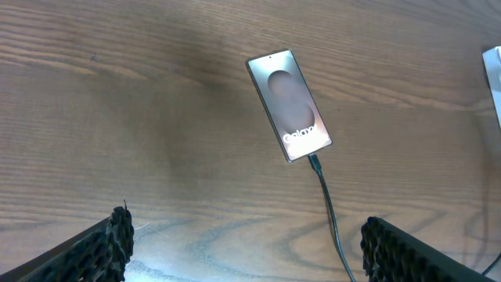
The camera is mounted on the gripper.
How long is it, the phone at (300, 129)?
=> 160 millimeters
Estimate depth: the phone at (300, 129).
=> 374 millimeters
